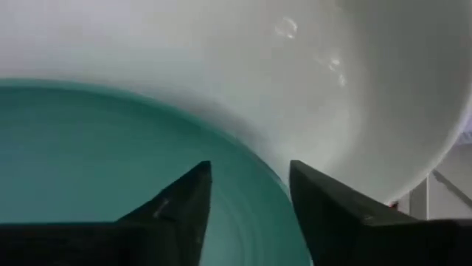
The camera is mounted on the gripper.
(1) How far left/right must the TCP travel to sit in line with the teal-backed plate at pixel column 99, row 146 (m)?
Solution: left by 0.074 meters
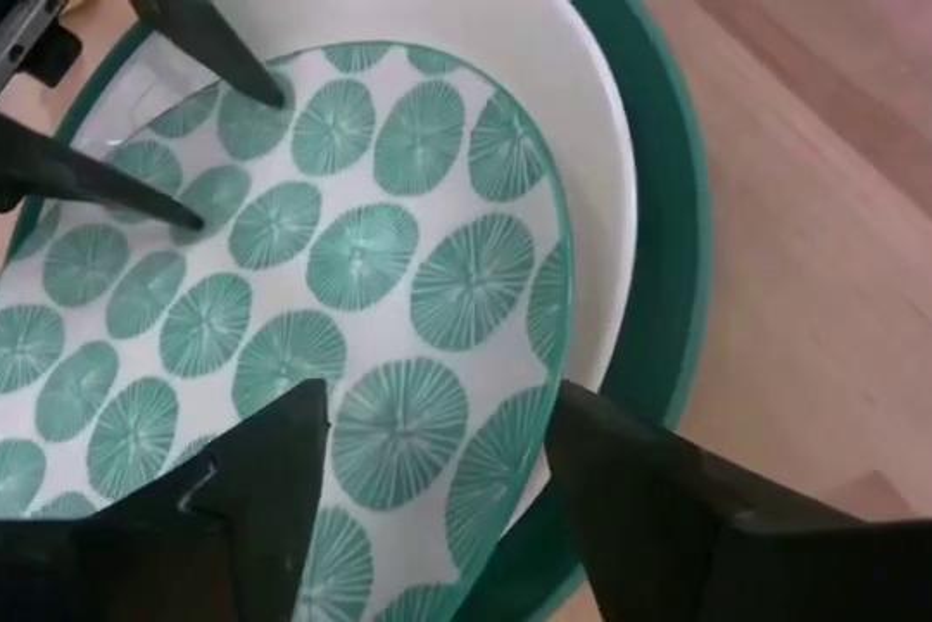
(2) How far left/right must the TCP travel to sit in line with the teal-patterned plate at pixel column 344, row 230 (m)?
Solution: left by 0.030 meters
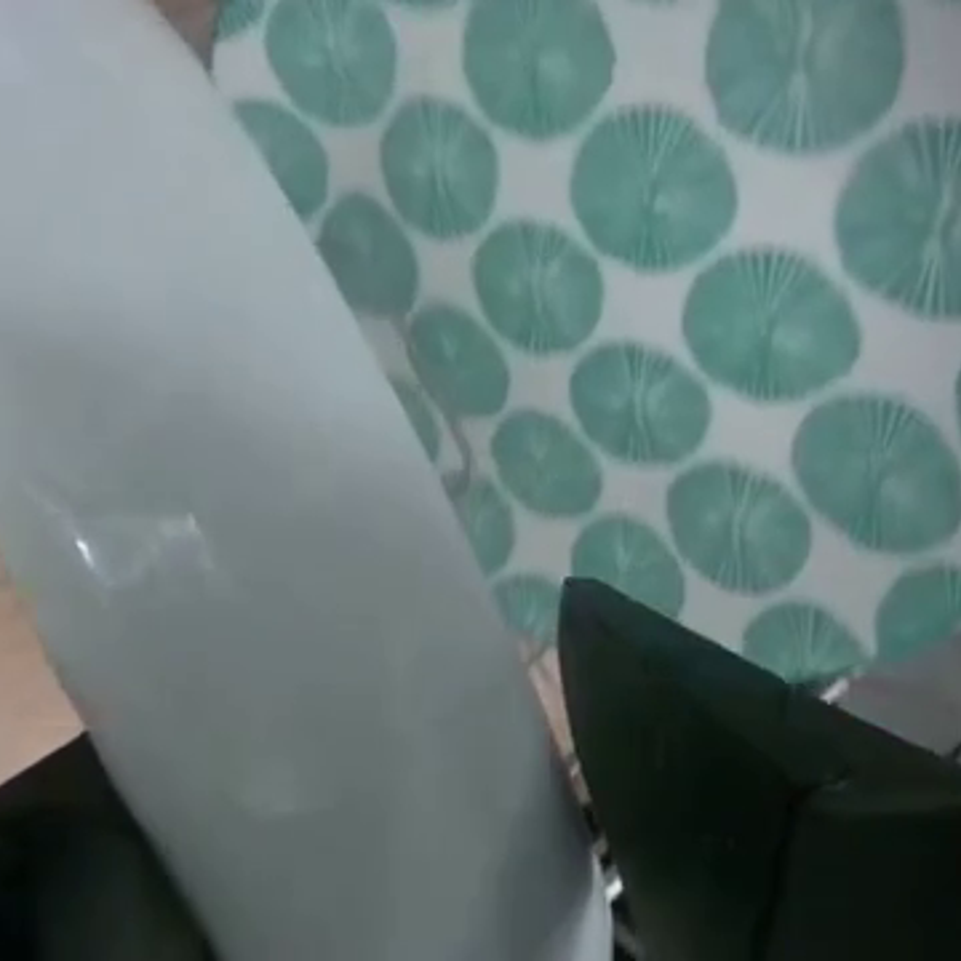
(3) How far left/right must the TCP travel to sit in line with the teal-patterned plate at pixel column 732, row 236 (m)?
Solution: right by 0.054 meters
